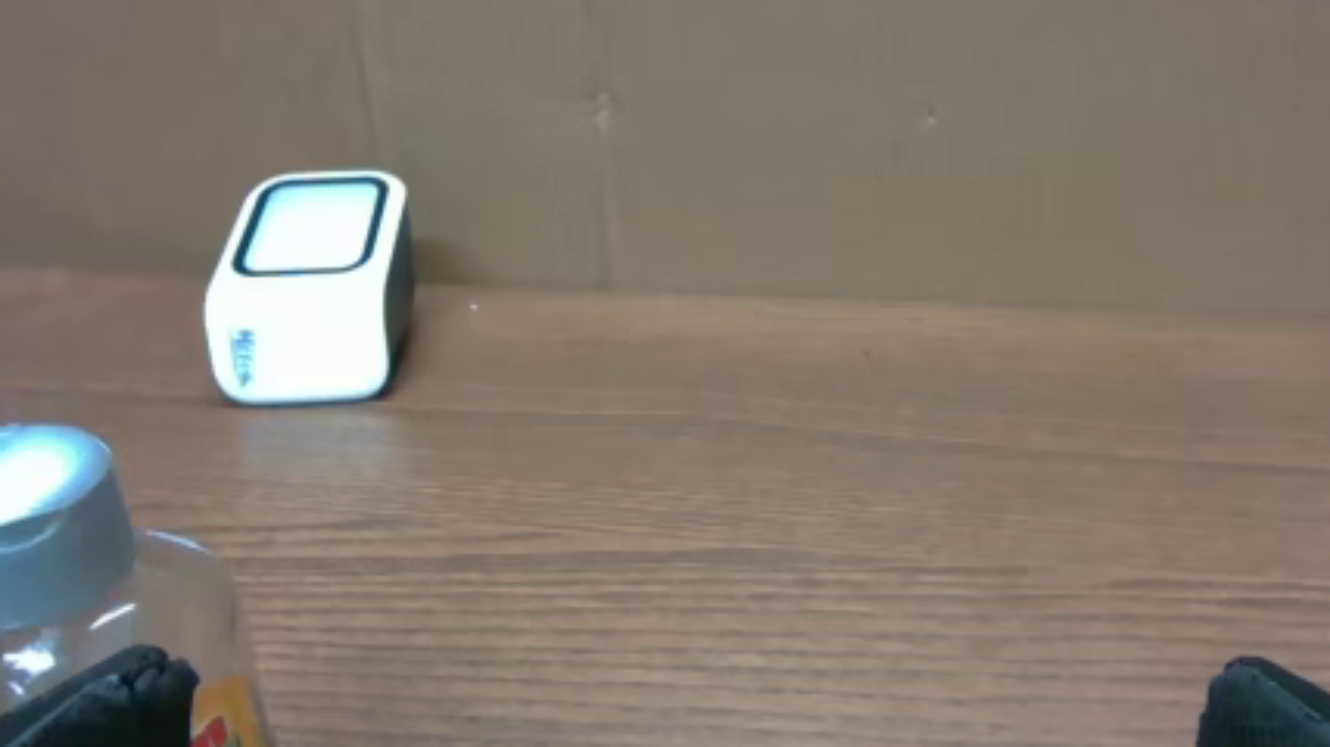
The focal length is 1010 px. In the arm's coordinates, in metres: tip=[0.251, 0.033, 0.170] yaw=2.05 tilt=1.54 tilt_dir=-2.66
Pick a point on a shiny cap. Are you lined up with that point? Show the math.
Shiny cap: pixel (20, 524)
Going straight down, the gripper lands: below the image
Offset right in the image ≈ -0.121 m
Offset up in the image ≈ 0.071 m
Image right, in the arm's axes = (cos(yaw), sin(yaw)) = (cos(2.05), sin(2.05)) = (-0.461, 0.887)
Image up, in the arm's axes = (-sin(yaw), cos(yaw)) = (-0.887, -0.461)
Move = offset right × image right + offset up × image up = -0.121 × (-0.461, 0.887) + 0.071 × (-0.887, -0.461) = (-0.007, -0.140) m
Target = tip + move = (0.251, 0.033) + (-0.007, -0.140) = (0.244, -0.107) m
Length of the move = √((-0.007)² + (-0.140)²) = 0.140 m
Lined up (within 0.02 m)? 0.140 ≥ 0.02, so no
